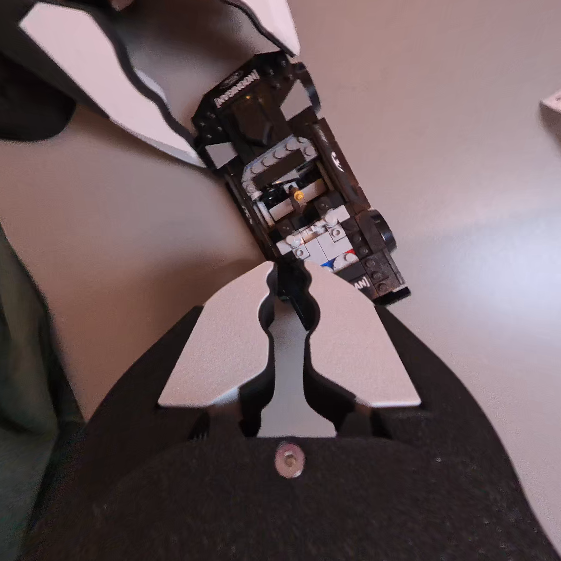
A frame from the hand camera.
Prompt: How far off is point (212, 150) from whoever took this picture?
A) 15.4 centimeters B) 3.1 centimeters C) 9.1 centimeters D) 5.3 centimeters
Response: A) 15.4 centimeters

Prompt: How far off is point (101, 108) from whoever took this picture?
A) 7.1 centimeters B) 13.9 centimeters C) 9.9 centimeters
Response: B) 13.9 centimeters

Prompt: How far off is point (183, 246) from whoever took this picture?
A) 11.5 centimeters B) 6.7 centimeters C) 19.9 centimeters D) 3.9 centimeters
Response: C) 19.9 centimeters

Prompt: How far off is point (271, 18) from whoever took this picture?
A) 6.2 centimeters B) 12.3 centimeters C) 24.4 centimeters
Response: B) 12.3 centimeters

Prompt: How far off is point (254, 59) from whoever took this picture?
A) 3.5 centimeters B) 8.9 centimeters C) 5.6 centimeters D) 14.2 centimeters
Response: D) 14.2 centimeters

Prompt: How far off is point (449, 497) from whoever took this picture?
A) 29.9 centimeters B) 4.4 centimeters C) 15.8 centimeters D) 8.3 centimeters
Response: B) 4.4 centimeters

